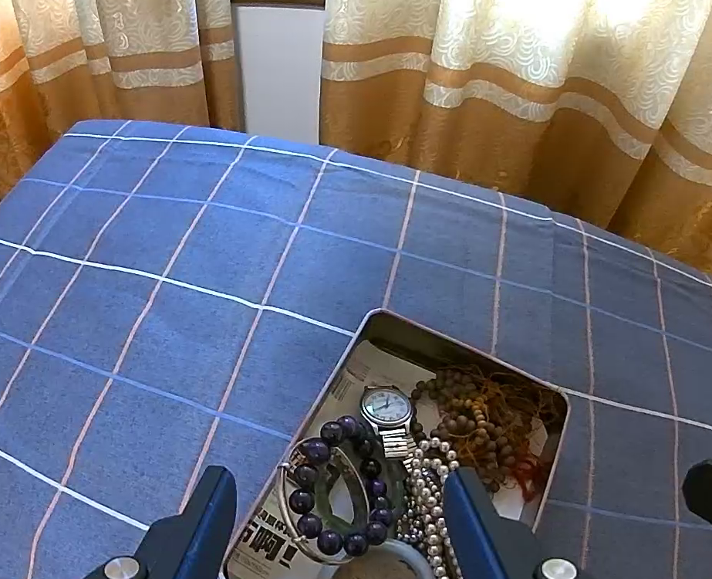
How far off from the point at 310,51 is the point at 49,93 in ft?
1.754

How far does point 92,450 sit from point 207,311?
0.445ft

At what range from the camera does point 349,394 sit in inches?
12.48

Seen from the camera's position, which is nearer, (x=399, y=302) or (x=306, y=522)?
(x=306, y=522)

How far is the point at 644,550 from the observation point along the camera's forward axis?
0.850 feet

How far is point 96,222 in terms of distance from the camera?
15.88 inches

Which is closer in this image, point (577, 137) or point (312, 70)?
point (577, 137)

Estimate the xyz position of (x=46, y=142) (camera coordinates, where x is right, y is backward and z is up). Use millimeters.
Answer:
(-713, -905, 372)

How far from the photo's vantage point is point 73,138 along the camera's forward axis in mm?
494

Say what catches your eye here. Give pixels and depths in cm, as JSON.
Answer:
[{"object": "wristwatch", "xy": [389, 408], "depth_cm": 30.0}, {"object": "checked tablecloth", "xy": [101, 286], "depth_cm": 35.8}]

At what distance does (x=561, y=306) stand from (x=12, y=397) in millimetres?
458

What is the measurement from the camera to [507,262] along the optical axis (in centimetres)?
41.1

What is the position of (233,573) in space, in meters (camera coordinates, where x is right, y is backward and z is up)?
(-0.070, -0.229, -0.160)

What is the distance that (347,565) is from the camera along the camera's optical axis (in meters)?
0.248

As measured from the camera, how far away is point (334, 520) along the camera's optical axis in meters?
0.259

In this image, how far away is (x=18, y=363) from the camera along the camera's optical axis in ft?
1.003

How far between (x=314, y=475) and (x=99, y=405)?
6.71 inches

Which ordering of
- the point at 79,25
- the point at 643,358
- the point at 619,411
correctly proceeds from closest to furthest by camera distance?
the point at 619,411
the point at 643,358
the point at 79,25
